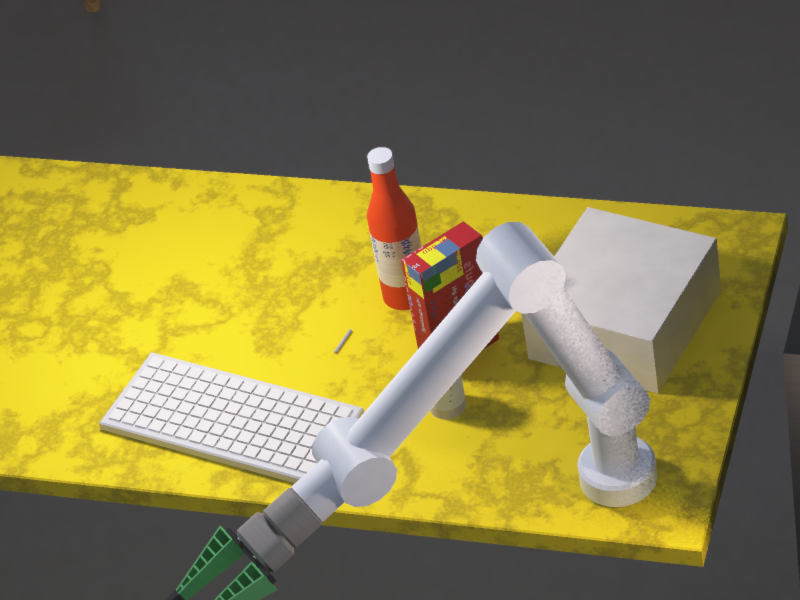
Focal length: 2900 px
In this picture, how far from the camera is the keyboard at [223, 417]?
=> Roughly 3.51m from the viewpoint.
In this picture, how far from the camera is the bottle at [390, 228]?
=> Roughly 3.54m from the viewpoint.
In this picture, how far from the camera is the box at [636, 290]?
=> Roughly 3.47m from the viewpoint.
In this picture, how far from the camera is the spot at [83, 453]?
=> Roughly 3.53m from the viewpoint.
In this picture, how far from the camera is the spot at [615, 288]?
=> Roughly 3.48m from the viewpoint.
